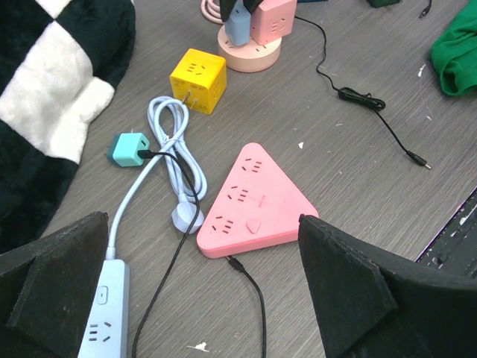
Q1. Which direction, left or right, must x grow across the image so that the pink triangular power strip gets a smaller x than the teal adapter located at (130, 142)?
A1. Left

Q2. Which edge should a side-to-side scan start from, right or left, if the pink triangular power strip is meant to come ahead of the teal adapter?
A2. Right

